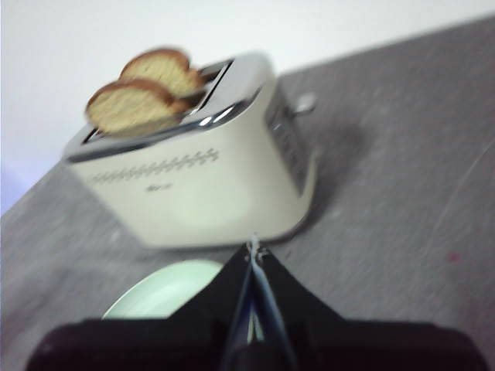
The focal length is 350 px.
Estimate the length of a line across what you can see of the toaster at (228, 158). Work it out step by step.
Real size ≈ 24.0 cm
Endpoints: (115, 214), (296, 126)
Apparent size = √((296 - 115)² + (214 - 126)²) = 201 px
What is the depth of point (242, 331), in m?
0.101
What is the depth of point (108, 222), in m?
0.603
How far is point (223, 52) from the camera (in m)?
0.770
